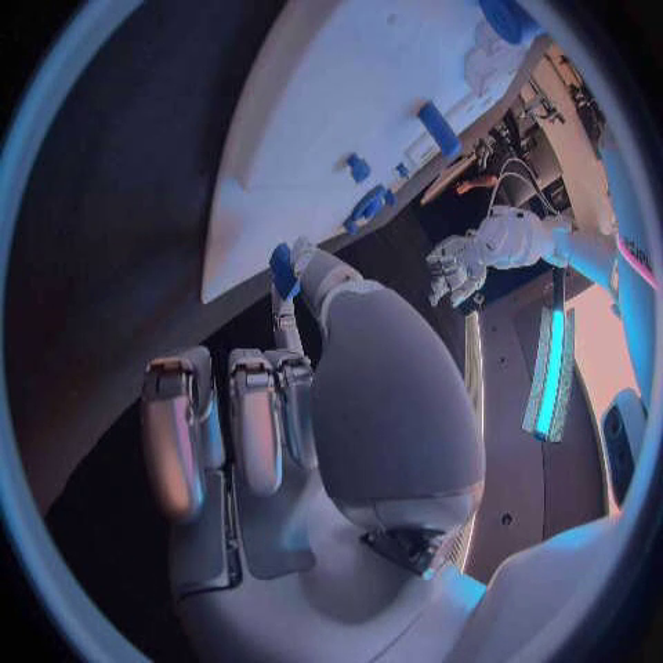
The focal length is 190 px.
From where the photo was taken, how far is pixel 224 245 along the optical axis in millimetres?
112

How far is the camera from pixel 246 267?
165 mm

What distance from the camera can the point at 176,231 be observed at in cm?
7.3

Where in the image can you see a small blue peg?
[283, 267]

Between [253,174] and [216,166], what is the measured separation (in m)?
0.021

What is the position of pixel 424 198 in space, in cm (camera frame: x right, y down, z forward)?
(86.7, -94.4, 135.7)

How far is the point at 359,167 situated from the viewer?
10.2 centimetres

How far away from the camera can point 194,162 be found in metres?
0.053

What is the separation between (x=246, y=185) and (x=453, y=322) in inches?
84.77

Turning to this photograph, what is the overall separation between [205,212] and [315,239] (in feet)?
0.609

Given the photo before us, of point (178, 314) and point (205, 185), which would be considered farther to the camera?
point (178, 314)

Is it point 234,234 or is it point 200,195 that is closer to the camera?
point 200,195

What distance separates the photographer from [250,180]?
0.219ft

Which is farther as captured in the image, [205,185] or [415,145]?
[415,145]

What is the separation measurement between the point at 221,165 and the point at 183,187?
0.063 ft

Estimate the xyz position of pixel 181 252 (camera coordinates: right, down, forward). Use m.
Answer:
(-0.087, -0.038, 0.088)

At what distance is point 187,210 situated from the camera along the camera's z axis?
0.070 m

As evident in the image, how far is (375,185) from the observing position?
22.7cm
